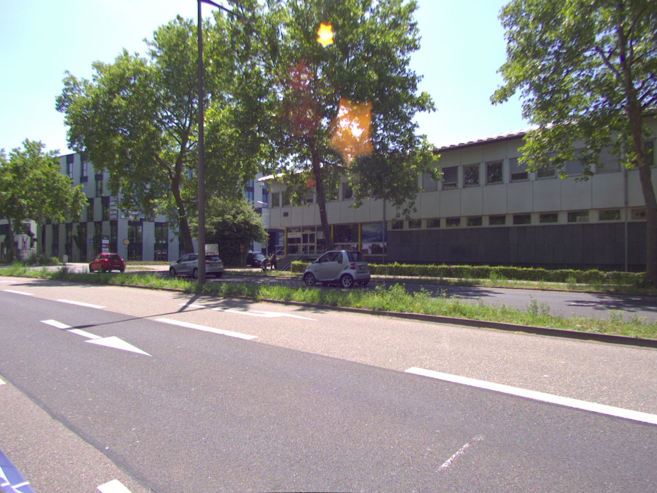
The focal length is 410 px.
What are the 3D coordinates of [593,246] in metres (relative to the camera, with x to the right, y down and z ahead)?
(14.97, -0.01, 23.81)

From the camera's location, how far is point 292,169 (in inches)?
1043

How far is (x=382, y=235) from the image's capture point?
33.3 m

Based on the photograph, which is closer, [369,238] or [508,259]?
[508,259]

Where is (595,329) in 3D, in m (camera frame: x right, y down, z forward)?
(4.50, 1.36, 7.11)

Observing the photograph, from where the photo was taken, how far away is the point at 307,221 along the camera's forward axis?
3748cm

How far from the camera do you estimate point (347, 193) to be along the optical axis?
37011 mm

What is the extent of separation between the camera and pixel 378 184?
19.9 meters

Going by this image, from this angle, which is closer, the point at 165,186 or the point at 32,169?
the point at 165,186

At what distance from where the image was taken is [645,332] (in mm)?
7010

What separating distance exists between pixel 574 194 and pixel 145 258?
59.3 meters

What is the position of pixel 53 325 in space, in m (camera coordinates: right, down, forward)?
(-5.80, 1.61, 8.41)

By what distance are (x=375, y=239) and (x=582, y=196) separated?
48.2 ft

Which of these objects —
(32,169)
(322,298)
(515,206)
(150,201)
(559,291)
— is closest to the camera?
(322,298)

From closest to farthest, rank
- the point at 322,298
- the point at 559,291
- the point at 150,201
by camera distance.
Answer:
the point at 322,298, the point at 559,291, the point at 150,201

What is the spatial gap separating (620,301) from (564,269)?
14.1 meters

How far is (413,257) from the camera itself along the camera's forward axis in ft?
102

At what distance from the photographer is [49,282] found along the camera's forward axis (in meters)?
21.8

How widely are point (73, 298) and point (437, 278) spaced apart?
15335 mm

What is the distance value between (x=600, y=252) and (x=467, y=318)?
19.5 meters

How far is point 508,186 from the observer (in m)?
26.3

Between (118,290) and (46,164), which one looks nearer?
(118,290)

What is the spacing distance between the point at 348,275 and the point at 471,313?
321 inches
